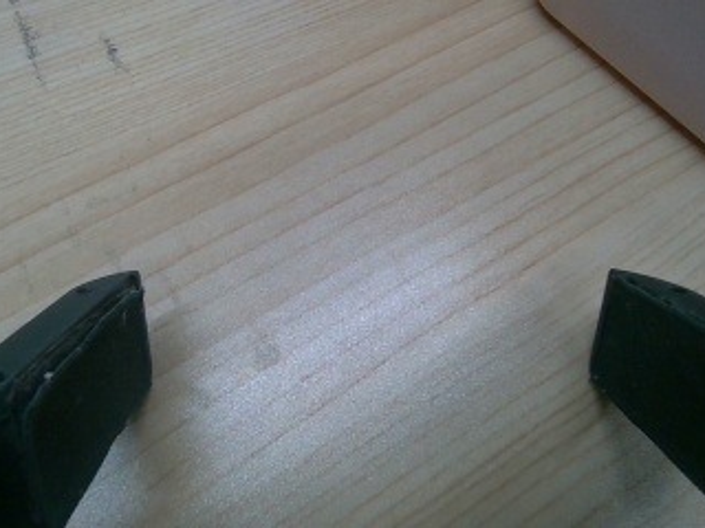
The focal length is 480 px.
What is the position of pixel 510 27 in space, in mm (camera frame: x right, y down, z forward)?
(48, -72, 149)

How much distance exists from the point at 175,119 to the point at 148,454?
0.085 m

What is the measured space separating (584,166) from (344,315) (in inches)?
2.99

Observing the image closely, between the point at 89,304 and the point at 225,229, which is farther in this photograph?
the point at 225,229

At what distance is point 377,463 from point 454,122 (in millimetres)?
90

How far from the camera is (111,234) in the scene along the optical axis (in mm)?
112

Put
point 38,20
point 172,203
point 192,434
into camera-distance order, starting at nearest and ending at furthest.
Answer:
point 192,434
point 172,203
point 38,20

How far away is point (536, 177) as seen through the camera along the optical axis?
127 millimetres

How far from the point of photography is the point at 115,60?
135mm

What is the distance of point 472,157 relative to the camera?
0.421 feet

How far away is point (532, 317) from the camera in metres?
0.111

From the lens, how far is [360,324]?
108 millimetres

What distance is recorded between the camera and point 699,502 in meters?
0.093

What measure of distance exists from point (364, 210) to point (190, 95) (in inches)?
2.36

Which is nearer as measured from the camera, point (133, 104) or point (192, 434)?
point (192, 434)

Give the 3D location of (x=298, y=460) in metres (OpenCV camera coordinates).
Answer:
(-0.011, 0.040, 0.096)

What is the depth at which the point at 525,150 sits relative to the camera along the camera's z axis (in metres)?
0.130

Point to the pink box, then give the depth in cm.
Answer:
(688,75), 12.6 cm
